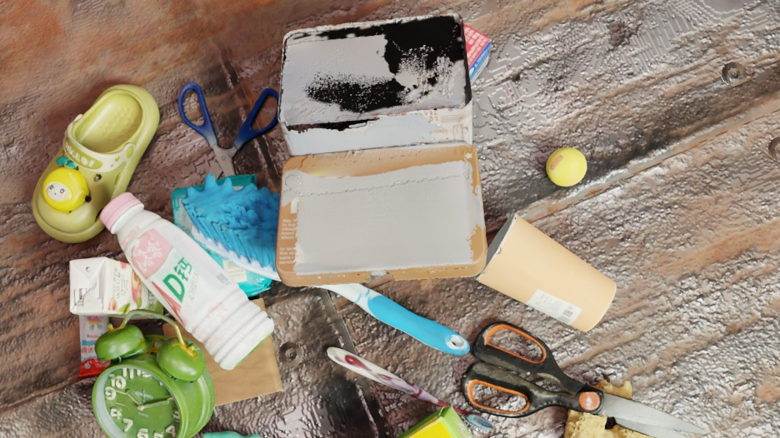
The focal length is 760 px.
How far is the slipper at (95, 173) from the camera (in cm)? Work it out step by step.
Opposite edges: (135, 86), (53, 238)
True size across the line of sight ≈ 18.5 cm
Size in the image = √((135 - 53)² + (238 - 86)²) = 173 px
Distance from the camera = focal length · true size / size in the image = 760 · 18.5 / 173 = 81.3 cm
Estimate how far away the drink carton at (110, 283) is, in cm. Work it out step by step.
Opposite edges: (69, 308), (163, 308)
True size across the line of sight ≈ 9.4 cm
Size in the image = 163 - 69 = 94 px
Distance from the camera = focal length · true size / size in the image = 760 · 9.4 / 94 = 76.0 cm
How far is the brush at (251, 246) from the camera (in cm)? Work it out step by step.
Opposite edges: (185, 215), (465, 339)
True size across the line of sight ≈ 29.9 cm
Size in the image = √((465 - 185)² + (339 - 215)²) = 306 px
Distance from the camera = focal length · true size / size in the image = 760 · 29.9 / 306 = 74.3 cm
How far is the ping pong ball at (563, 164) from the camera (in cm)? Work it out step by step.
Opposite edges: (545, 167), (587, 167)
True size across the line of sight ≈ 4.4 cm
Size in the image = 587 - 545 = 42 px
Distance from the camera = focal length · true size / size in the image = 760 · 4.4 / 42 = 79.6 cm
